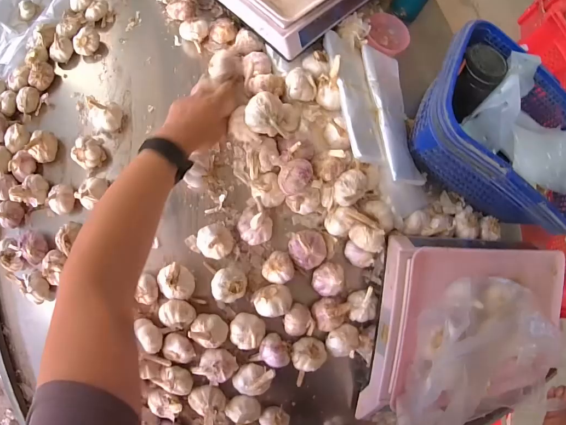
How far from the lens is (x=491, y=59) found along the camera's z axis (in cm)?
36.7

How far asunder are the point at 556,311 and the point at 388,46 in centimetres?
59.0

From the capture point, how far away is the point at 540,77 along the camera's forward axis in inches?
16.51

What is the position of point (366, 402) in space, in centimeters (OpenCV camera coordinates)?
(13.0, 30.5, 46.3)

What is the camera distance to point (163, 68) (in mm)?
523

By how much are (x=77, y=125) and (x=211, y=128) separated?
10.49 inches

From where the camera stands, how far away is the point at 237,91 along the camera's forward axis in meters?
0.513

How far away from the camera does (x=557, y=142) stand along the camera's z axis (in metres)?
0.378

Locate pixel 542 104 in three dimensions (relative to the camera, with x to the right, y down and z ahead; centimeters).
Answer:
(48.0, -18.0, 45.9)

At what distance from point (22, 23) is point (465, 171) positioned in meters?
0.913

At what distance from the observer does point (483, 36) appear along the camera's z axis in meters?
0.413

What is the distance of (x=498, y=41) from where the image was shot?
40.7 cm

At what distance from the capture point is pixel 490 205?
497mm

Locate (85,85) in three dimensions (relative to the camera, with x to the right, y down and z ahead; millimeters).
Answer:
(-359, -220, 502)

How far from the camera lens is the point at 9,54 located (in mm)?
439

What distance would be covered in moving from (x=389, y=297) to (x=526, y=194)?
24.4 cm
